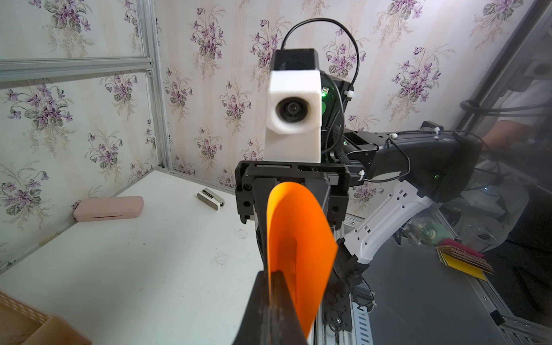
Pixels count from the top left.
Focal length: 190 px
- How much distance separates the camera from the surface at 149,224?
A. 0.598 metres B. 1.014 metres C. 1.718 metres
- A. 0.598 metres
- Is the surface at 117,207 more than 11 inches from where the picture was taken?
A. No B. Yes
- B. Yes
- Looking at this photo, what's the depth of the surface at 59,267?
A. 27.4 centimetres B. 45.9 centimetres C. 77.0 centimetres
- B. 45.9 centimetres
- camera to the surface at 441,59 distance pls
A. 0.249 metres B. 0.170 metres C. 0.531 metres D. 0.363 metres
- C. 0.531 metres
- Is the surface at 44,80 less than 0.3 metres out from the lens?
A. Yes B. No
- B. No
